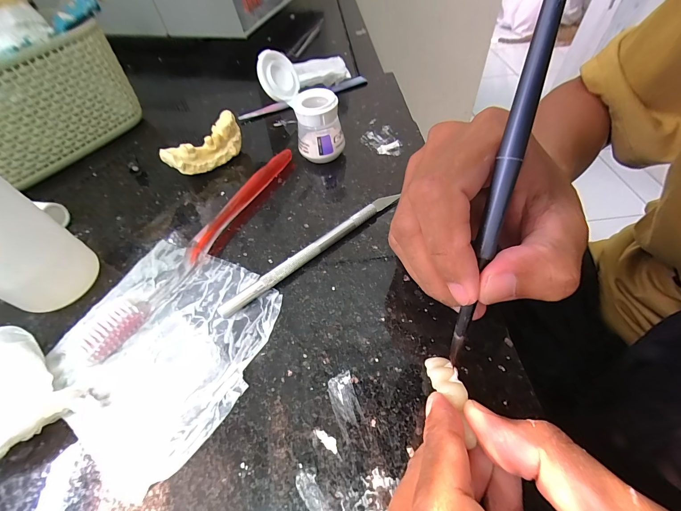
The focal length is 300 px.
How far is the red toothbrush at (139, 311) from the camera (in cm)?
20.1
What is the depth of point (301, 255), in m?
0.184
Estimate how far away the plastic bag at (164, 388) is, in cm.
16.2
